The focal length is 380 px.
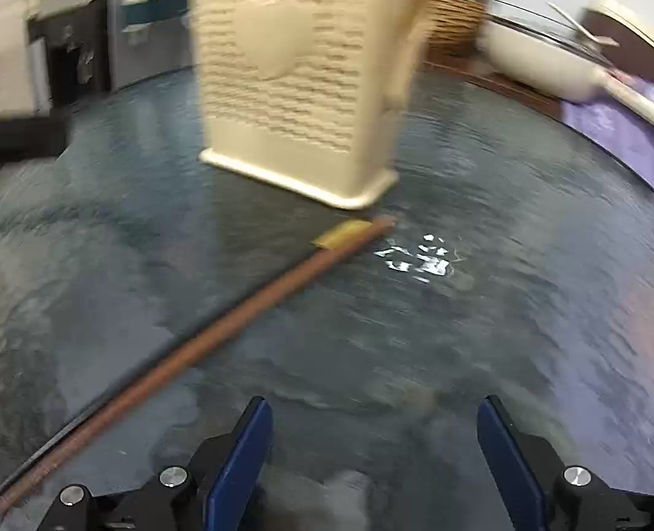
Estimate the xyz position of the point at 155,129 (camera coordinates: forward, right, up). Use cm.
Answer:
(32.7, -17.0, 13.5)

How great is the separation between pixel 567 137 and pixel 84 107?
66.2 cm

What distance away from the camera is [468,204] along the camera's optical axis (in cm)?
25.4

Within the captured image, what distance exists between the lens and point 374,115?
0.621ft

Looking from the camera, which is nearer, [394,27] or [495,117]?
[394,27]

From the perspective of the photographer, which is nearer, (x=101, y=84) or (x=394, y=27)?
(x=394, y=27)

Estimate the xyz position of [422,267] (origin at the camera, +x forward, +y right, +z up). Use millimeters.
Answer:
(200, 51, -1)

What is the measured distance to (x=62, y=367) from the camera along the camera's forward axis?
141 mm

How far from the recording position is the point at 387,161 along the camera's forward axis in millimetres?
238

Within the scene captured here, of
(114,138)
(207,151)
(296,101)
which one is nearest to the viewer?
(296,101)

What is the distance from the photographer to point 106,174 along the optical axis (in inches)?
10.49

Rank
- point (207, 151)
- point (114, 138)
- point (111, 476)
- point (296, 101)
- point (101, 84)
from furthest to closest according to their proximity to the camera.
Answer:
point (101, 84) > point (114, 138) > point (207, 151) > point (296, 101) > point (111, 476)

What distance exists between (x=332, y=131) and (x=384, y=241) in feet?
0.23

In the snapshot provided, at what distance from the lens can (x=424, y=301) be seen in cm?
18.3

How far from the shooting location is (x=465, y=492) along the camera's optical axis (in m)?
0.11

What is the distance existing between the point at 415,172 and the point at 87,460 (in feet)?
0.90

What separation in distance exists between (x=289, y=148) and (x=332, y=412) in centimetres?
15.9

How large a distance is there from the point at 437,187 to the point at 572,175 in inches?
7.39

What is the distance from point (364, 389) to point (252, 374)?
4.6 centimetres

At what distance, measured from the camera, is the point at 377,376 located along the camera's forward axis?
151 millimetres

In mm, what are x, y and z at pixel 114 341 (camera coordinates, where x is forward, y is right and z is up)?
(155, -101, -32)

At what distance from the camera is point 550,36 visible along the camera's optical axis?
522 mm
